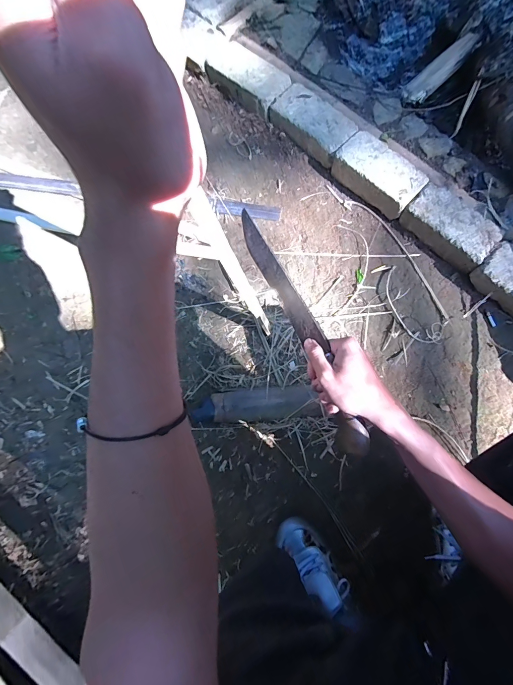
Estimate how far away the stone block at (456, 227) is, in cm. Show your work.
Edges: (414, 199), (488, 256)
True span ≈ 22.1 cm
Span in the image = √((488 - 414)² + (256 - 199)²) = 93 px
Focal length ≈ 330 px
Distance = focal length × true span / span in the image = 330 × 22.1 / 93 = 78.4 cm
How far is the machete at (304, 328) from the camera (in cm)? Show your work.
Edges: (243, 208), (361, 455)
True span ≈ 35.1 cm
Span in the image = √((361 - 243)² + (455 - 208)²) = 274 px
Distance = focal length × true span / span in the image = 330 × 35.1 / 274 = 42.3 cm
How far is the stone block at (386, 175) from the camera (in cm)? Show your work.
Edges: (341, 147), (411, 201)
True span ≈ 21.7 cm
Span in the image = √((411 - 341)² + (201 - 147)²) = 88 px
Distance = focal length × true span / span in the image = 330 × 21.7 / 88 = 81.4 cm
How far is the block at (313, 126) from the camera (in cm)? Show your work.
Edges: (278, 97), (341, 146)
True span ≈ 20.2 cm
Span in the image = √((341 - 278)² + (146 - 97)²) = 80 px
Distance = focal length × true span / span in the image = 330 × 20.2 / 80 = 83.3 cm
